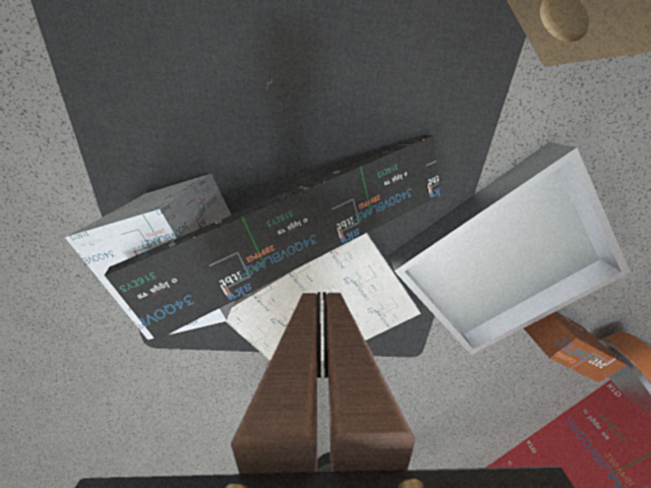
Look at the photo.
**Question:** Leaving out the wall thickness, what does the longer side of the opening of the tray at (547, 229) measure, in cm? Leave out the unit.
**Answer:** 16.0

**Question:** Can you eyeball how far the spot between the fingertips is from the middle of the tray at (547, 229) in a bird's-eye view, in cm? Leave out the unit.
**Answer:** 20.0

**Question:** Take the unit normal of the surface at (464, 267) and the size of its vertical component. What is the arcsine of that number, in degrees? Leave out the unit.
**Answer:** 90

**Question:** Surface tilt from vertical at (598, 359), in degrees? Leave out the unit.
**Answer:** 90

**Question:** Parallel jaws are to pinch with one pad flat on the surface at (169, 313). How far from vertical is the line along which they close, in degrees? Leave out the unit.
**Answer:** 26

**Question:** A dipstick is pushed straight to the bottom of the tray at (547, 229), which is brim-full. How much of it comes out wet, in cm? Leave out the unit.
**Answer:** 2.4

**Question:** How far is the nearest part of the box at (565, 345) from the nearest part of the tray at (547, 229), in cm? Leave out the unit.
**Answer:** 1.0

